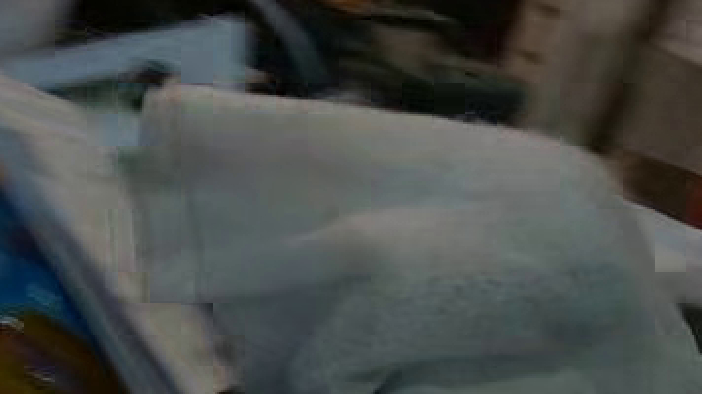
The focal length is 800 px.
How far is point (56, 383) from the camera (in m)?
0.23
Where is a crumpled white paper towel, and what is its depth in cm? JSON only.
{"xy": [403, 255], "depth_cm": 9.8}
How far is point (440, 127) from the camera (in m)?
0.11
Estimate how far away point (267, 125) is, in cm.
10.7
